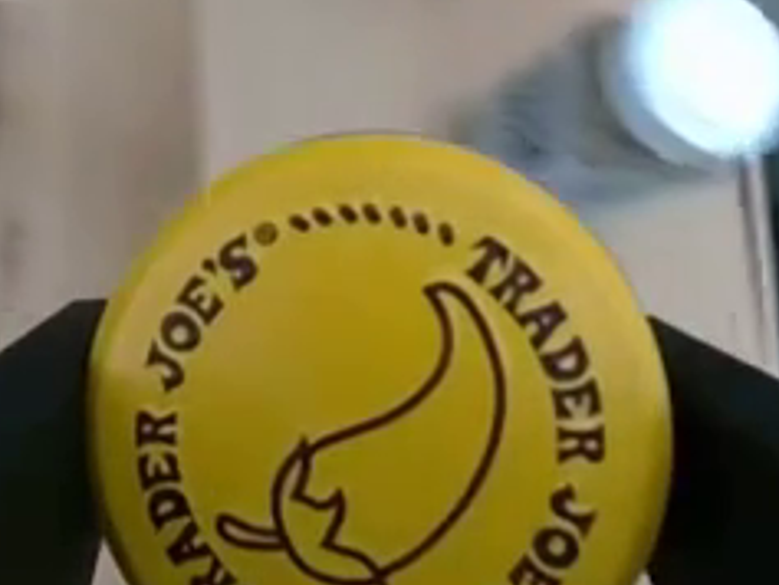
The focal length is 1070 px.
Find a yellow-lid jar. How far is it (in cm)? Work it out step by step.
Location: (363, 428)
Opposite edges: (90, 433), (672, 433)
Size in the image = 672 - 90 = 582 px
Actual size ~ 4.6 cm
Distance from the camera = focal length * actual size / size in the image = 1070 * 4.6 / 582 = 8.5 cm
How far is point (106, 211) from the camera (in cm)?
47.7
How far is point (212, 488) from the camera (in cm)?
8.4
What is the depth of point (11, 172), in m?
0.472
